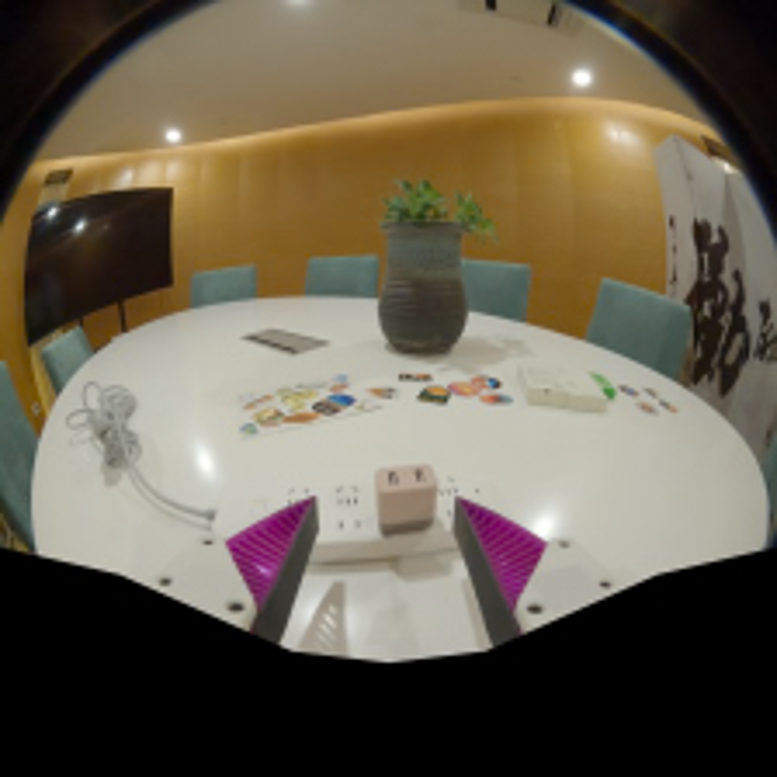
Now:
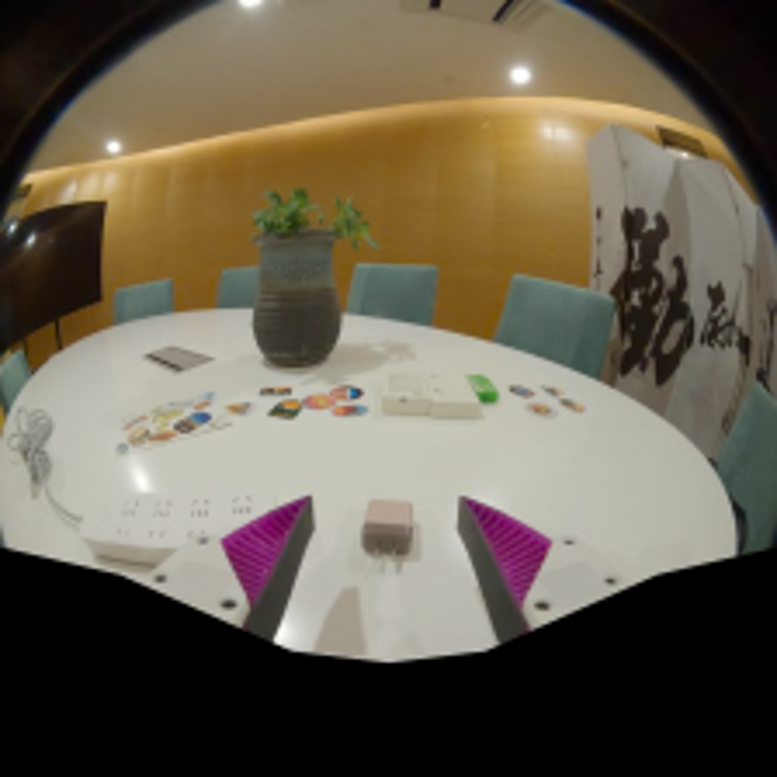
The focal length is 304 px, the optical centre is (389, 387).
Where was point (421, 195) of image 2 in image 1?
[502, 193]
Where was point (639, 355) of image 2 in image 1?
[708, 365]
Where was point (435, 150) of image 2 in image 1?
[512, 149]
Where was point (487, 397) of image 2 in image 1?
[608, 393]
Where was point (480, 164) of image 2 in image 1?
[556, 165]
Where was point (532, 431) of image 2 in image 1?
[645, 426]
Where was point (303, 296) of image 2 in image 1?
[439, 286]
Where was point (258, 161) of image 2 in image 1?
[333, 154]
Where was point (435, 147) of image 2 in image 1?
[511, 146]
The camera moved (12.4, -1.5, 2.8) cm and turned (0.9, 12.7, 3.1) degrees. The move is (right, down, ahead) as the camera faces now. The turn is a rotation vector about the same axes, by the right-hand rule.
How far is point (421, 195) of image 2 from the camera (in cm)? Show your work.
Same point in image 1: (502, 193)
Lens distortion: too large to triangulate
Estimated depth ≈ 228.2 cm
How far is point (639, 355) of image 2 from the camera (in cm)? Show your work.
Same point in image 1: (708, 365)
Lens distortion: too large to triangulate
Estimated depth ≈ 97.2 cm
